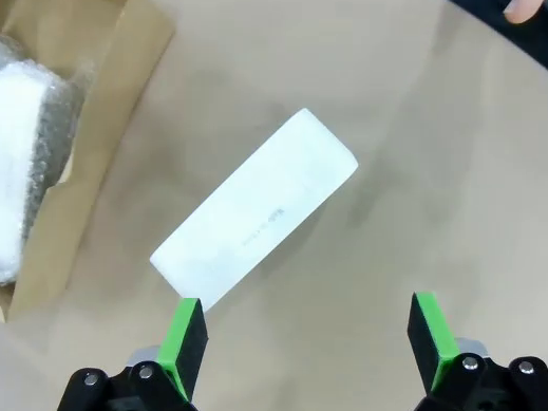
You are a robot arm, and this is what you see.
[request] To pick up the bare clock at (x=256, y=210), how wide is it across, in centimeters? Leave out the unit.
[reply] 5
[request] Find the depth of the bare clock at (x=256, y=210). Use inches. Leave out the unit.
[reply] 8
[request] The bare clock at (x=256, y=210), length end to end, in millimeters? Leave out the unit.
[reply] 130
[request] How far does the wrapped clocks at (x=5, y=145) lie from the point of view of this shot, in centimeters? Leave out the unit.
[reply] 20
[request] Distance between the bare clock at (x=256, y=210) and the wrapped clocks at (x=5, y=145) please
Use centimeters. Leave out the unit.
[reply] 17
